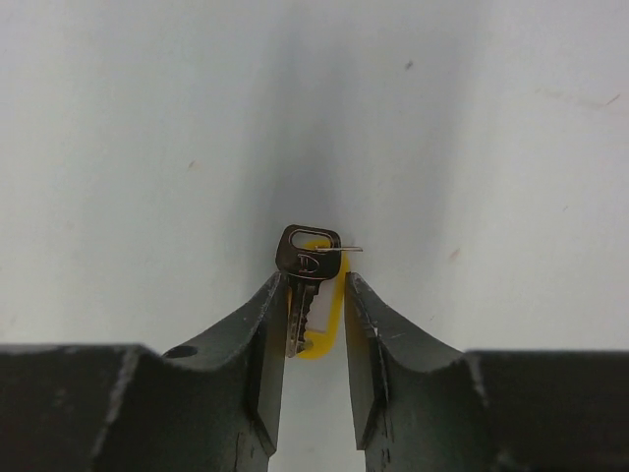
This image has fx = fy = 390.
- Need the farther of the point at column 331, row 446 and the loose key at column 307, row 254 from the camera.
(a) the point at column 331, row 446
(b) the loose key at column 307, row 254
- a
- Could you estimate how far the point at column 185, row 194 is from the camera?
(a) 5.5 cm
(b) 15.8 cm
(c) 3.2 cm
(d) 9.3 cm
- b
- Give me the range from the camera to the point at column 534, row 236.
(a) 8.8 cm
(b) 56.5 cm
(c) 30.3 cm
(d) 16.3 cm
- d
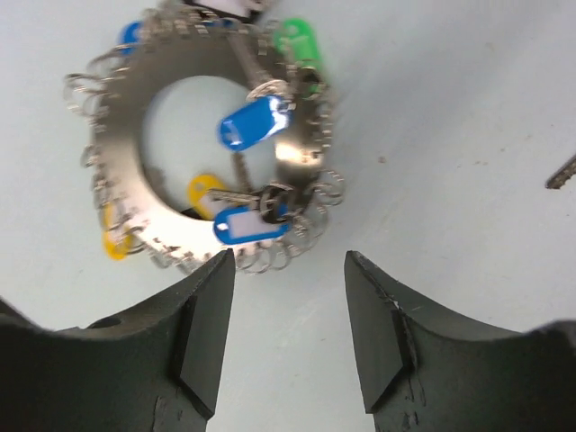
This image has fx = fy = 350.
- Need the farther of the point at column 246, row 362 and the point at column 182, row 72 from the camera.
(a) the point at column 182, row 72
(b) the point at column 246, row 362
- b
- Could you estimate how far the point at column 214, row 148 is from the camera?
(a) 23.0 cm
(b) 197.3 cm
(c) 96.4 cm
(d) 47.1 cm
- a
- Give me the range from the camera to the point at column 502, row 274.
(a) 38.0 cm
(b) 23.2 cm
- b
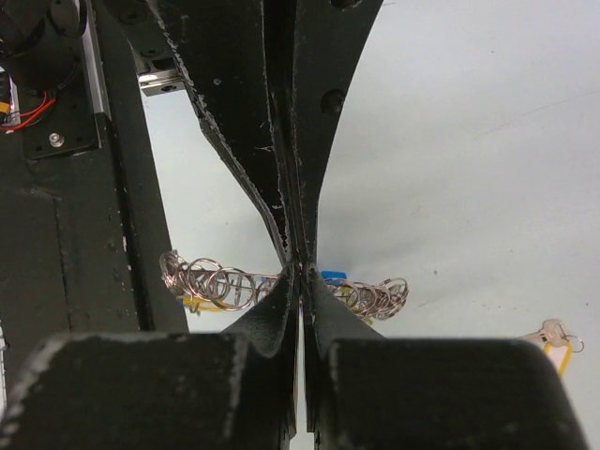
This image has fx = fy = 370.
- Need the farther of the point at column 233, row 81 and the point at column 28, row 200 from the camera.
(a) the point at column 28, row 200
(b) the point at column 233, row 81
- a
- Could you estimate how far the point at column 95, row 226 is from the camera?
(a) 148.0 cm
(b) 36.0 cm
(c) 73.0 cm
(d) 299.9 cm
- b
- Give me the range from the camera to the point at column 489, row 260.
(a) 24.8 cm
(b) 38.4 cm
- b
